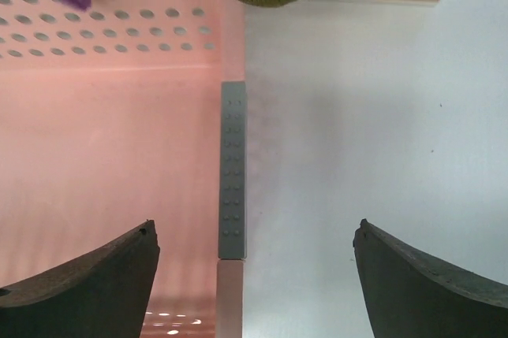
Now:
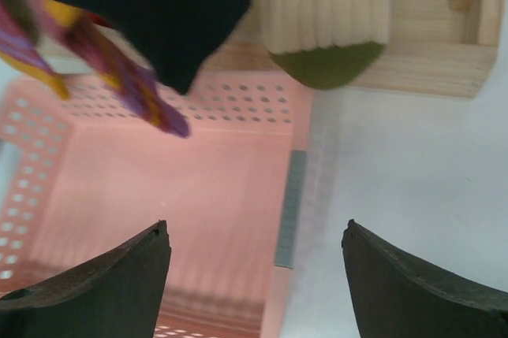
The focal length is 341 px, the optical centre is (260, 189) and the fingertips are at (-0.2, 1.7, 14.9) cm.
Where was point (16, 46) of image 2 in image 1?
out of view
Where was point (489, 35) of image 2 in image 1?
out of view
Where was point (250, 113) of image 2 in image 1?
[155, 38]
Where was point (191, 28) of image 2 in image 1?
out of view
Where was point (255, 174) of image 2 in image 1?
[176, 125]
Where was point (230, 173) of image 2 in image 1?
[140, 127]
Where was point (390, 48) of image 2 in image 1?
out of view
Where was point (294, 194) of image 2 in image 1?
[236, 150]
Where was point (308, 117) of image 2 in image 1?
[242, 40]
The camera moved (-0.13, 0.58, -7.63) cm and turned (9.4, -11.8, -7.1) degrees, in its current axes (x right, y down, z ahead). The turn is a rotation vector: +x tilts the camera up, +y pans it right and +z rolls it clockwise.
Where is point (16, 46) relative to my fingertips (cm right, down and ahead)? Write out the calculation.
Match in image 1: out of view, so can't triangulate
Depth by eye ≈ 23.8 cm
Right of the camera ≈ -17.3 cm
Down from the camera ≈ -10.1 cm
Offset = (right, down, depth) - fingertips = (-17.3, -10.1, 23.8) - (-0.2, 1.7, 14.9) = (-17.1, -11.8, 8.9) cm
If I closed now, would that point be between the fingertips? no
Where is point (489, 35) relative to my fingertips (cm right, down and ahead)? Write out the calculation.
Match in image 1: out of view, so can't triangulate
Depth by eye ≈ 26.0 cm
Right of the camera ≈ 17.7 cm
Down from the camera ≈ -11.9 cm
Offset = (right, down, depth) - fingertips = (17.7, -11.9, 26.0) - (-0.2, 1.7, 14.9) = (17.9, -13.6, 11.1) cm
If I closed now, would that point be between the fingertips? no
